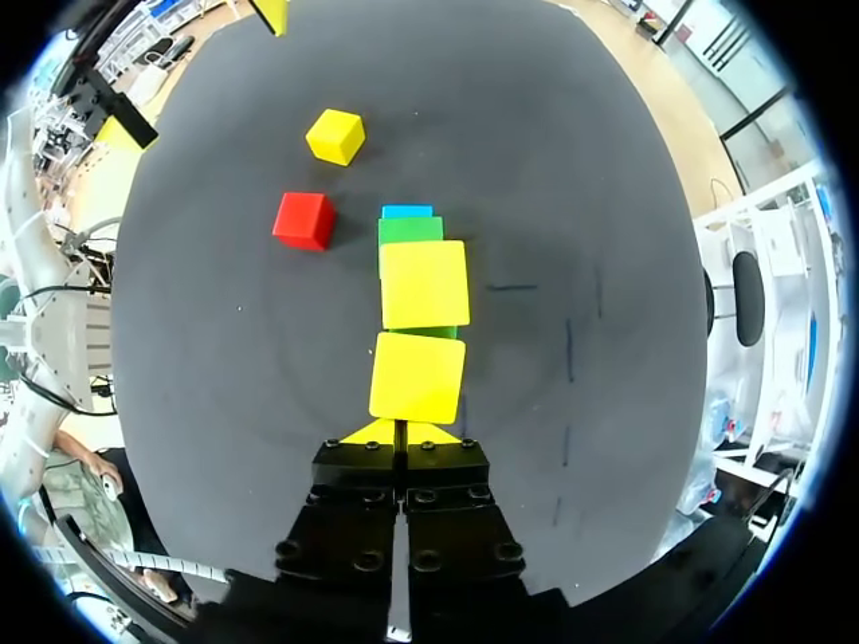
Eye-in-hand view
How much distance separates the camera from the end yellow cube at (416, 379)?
9.3 cm
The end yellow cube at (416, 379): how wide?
3.0 cm
